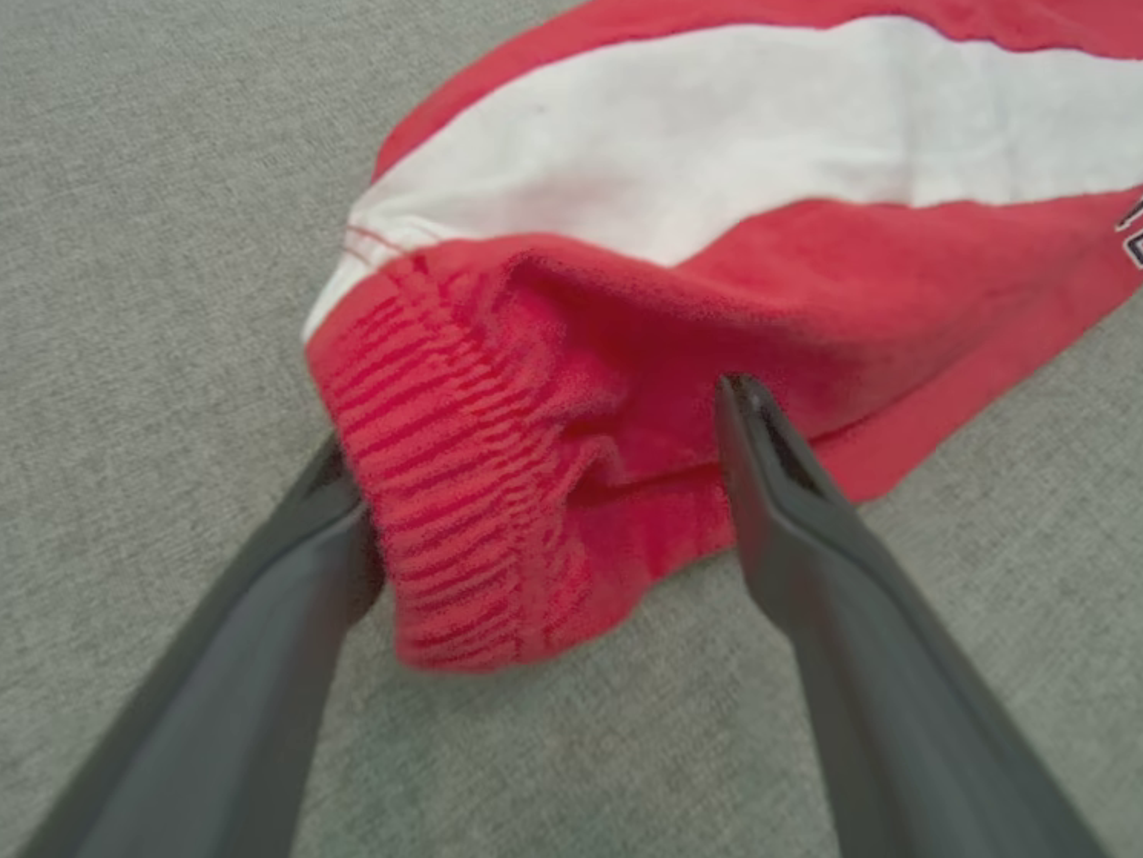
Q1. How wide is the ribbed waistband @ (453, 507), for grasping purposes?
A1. roughly 2.2 cm

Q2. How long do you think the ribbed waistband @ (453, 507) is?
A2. Approximately 5.3 cm.

